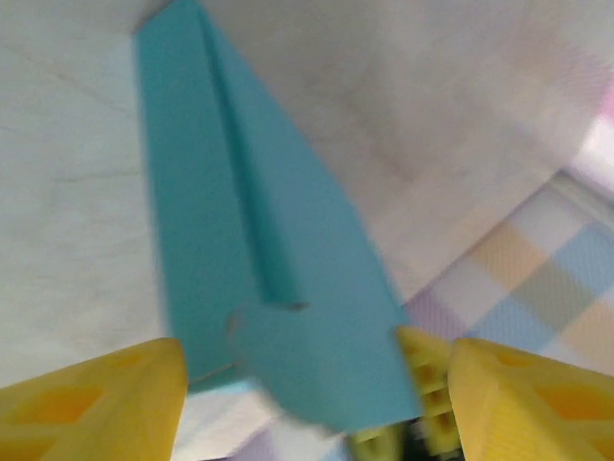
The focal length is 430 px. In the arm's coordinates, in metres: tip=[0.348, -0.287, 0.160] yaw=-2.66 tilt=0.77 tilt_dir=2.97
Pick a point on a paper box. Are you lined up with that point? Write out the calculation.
Paper box: pixel (265, 252)
Spot straight below the gripper: (228, 247)
Error right in the picture: about 0.008 m
Error up in the picture: about -0.008 m
Picture right, in the arm's axes = (cos(yaw), sin(yaw)) = (cos(-2.66), sin(-2.66)) = (-0.886, -0.463)
Picture up, in the arm's axes = (-sin(yaw), cos(yaw)) = (0.463, -0.886)
Move = error right * picture right + error up * picture up = 0.008 * (-0.886, -0.463) + (-0.008) * (0.463, -0.886) = (-0.011, 0.003) m
Target = tip + move = (0.348, -0.287) + (-0.011, 0.003) = (0.337, -0.284) m
Distance to move = sqrt((-0.011)^2 + 0.003^2) = 0.011 m
Lined up (within 0.02 m)? 0.011 < 0.02, so yes
